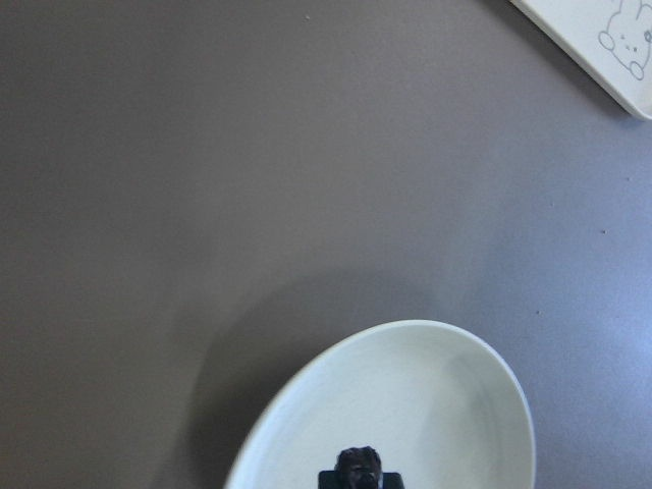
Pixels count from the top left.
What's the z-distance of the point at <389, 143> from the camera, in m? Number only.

0.30

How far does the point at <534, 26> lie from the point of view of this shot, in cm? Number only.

35

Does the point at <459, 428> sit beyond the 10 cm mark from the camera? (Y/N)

Y

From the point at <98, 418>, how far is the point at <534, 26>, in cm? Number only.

38

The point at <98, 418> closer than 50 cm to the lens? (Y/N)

Y

